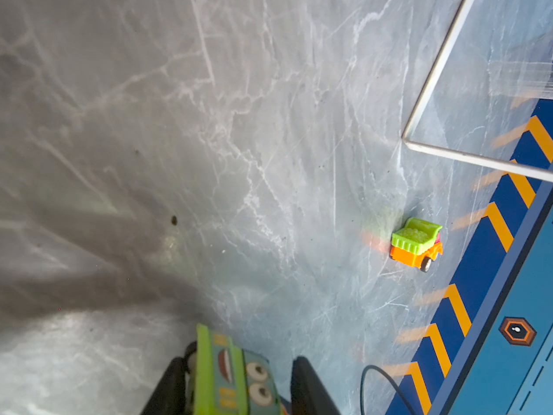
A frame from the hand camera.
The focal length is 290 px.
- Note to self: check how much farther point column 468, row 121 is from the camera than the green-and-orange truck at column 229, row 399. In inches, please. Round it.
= 10
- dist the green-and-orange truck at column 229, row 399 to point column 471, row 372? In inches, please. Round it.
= 27
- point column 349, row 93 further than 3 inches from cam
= Yes
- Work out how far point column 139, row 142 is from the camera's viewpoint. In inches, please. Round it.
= 3
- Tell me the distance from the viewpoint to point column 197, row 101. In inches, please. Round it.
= 4
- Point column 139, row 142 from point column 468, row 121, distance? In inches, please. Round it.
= 13
